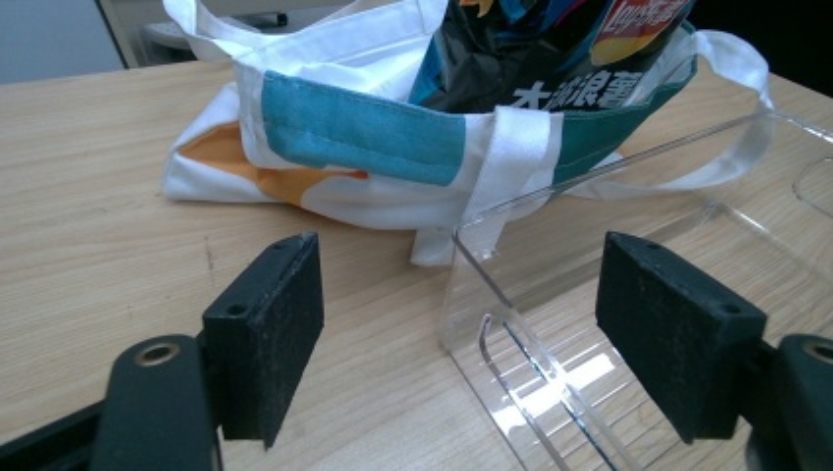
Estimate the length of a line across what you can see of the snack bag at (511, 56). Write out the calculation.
Physical size ≈ 12.7 cm
Opposite edges: (427, 56), (657, 56)
Apparent size = 657 - 427 = 230 px
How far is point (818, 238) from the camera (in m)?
0.304
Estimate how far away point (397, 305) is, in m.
0.239
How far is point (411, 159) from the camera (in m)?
0.184
